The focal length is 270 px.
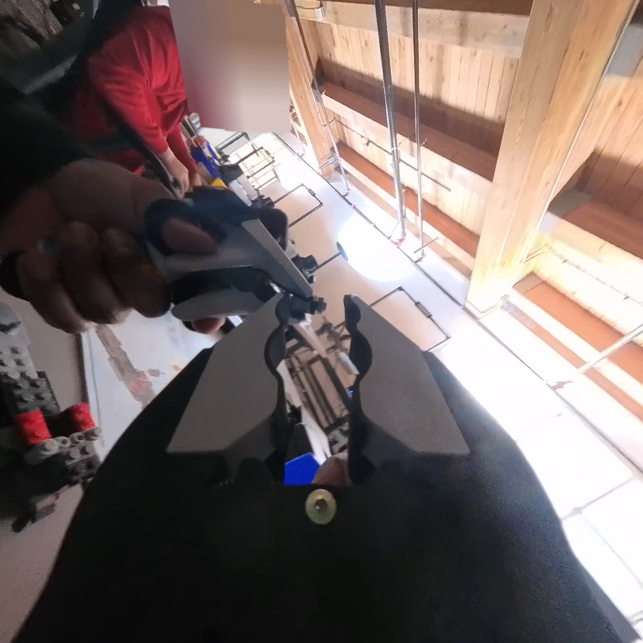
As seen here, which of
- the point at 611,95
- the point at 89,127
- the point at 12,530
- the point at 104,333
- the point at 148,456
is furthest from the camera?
the point at 611,95

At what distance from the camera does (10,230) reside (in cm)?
15.7

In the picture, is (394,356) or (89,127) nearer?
(394,356)

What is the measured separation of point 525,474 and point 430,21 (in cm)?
360.6

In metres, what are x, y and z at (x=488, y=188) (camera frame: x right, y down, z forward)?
(1.741, -1.386, 2.808)

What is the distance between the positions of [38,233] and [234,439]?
0.191 metres

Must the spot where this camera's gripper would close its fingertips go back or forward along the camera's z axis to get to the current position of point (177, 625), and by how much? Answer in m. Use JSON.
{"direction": "back", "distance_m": 0.115}

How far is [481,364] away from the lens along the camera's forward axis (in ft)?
11.903

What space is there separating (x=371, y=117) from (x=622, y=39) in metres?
3.177

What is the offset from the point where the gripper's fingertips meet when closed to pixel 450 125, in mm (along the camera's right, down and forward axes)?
(1538, -2309, 3049)

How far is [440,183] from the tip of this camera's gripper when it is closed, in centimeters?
459.6

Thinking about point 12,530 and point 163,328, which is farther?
point 163,328

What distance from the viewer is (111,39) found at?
80.9 cm

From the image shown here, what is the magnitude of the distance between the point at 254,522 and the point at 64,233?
0.588 feet

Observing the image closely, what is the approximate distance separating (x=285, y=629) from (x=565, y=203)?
331.3 centimetres

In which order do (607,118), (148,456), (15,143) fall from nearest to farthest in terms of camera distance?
(148,456) → (15,143) → (607,118)

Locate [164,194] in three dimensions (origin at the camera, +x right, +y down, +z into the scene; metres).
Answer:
(-0.097, -0.078, 0.167)

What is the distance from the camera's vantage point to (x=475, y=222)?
12.378 feet

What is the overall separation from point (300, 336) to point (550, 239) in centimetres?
298.3

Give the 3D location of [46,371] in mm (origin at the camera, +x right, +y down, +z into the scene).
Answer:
(-185, 34, 181)

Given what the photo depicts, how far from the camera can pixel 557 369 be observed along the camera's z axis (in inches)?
127.50

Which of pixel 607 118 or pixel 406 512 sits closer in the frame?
pixel 406 512

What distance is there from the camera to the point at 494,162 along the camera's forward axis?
2850 millimetres

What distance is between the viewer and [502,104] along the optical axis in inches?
99.88

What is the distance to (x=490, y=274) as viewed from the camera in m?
2.987

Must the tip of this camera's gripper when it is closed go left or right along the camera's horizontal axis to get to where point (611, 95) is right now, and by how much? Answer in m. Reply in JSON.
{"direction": "right", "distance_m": 1.880}

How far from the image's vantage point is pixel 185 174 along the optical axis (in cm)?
111.4
